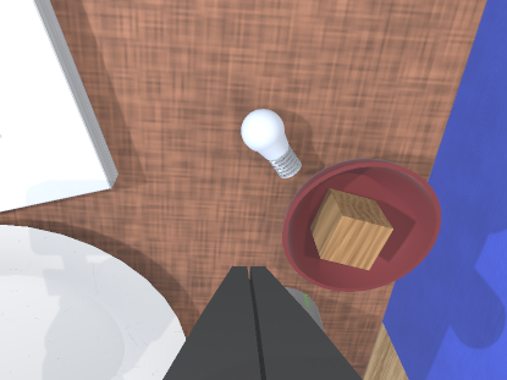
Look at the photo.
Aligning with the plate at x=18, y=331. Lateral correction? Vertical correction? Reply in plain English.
Jog 7.2 inches to the left and 8.0 inches down.
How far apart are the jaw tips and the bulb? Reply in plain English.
It's 5.4 inches.
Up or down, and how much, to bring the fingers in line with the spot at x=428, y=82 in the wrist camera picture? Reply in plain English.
Move 0.4 inches up.
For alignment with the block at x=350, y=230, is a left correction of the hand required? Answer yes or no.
No
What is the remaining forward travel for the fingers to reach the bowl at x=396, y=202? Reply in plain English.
6.1 inches ahead.
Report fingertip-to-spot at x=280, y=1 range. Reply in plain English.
roughly 6.8 inches
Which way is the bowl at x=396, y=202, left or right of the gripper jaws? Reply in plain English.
Right, no doubt.
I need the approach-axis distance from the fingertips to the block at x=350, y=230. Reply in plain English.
Close to 4.7 inches.
